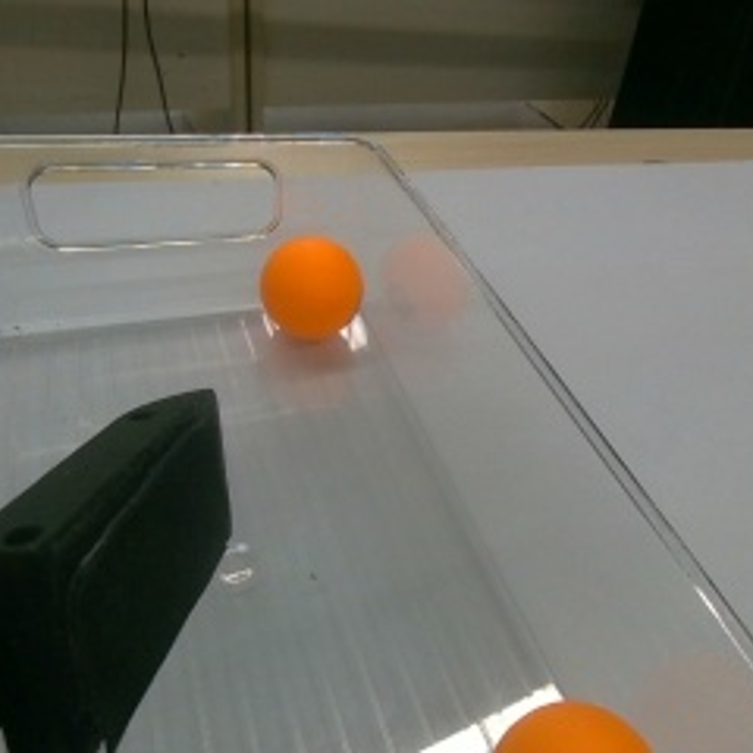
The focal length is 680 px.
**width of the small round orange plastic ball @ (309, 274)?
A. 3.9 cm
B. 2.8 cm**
A

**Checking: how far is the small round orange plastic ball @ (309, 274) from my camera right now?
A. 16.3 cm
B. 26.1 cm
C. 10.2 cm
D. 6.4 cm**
B

